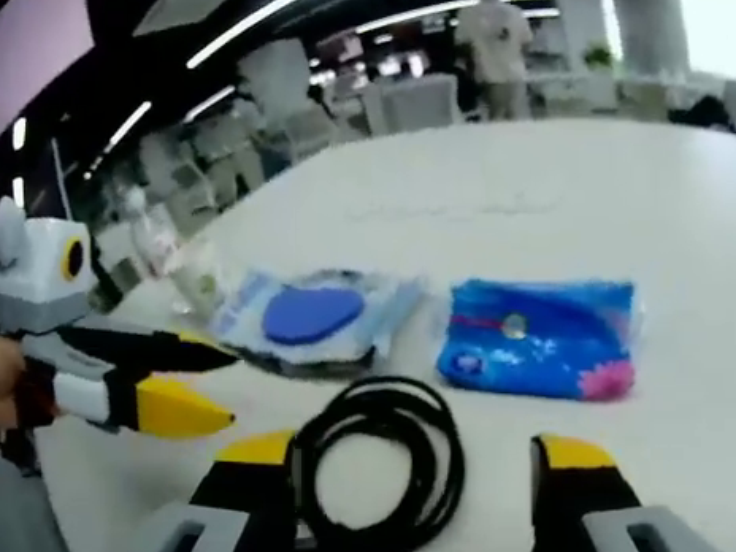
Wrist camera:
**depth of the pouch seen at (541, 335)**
0.200 meters

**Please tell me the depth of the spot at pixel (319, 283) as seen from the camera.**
0.350 meters

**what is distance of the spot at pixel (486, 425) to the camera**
0.173 meters

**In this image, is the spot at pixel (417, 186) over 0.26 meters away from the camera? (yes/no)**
yes

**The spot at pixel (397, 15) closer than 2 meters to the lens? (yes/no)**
no

